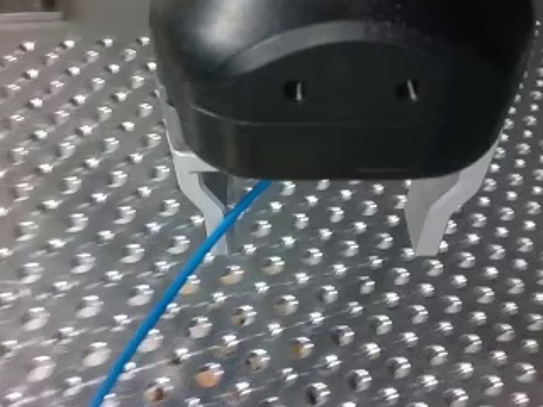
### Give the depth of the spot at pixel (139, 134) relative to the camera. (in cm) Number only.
26.1

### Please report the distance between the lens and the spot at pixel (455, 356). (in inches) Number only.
9.2

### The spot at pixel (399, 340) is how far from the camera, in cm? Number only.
23.1

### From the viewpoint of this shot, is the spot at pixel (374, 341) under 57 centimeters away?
Yes.

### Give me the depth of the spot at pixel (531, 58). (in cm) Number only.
37.2

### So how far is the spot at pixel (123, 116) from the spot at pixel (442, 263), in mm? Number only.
178

